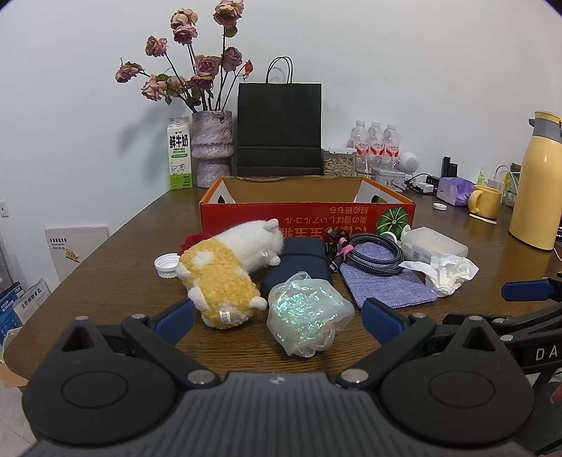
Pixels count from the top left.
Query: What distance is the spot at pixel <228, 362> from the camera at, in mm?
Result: 191
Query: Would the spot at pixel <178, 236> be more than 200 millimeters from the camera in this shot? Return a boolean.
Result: True
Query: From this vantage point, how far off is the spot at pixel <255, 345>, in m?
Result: 0.210
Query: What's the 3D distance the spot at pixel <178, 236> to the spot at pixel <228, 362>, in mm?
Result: 295
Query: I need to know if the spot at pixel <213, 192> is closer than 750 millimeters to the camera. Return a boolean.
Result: True
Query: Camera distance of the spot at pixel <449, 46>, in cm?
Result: 71.2
